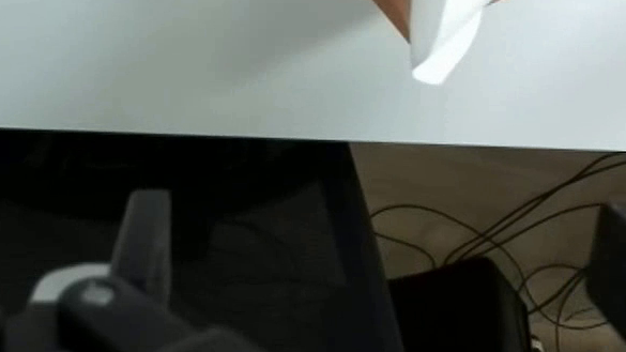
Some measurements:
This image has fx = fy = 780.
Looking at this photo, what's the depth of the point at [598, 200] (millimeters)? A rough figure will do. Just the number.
1874
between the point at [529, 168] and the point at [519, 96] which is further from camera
point at [529, 168]
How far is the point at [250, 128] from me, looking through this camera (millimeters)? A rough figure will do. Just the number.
625
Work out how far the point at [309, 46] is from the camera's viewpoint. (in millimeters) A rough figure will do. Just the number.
554
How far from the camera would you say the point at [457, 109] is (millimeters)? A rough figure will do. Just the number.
595
